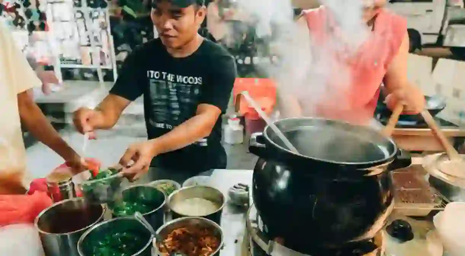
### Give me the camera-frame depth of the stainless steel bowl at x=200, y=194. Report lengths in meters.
The camera is 1.709 m from the stainless steel bowl at x=200, y=194.

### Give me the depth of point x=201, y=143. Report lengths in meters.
The camera is 1.890 m from point x=201, y=143.

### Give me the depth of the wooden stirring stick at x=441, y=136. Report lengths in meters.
The camera is 1.941 m from the wooden stirring stick at x=441, y=136.

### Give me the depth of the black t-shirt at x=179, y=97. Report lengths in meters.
The camera is 1.803 m from the black t-shirt at x=179, y=97.

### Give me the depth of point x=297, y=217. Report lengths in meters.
The camera is 1.266 m from point x=297, y=217.

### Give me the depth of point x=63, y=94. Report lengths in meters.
The camera is 1.851 m from point x=63, y=94.

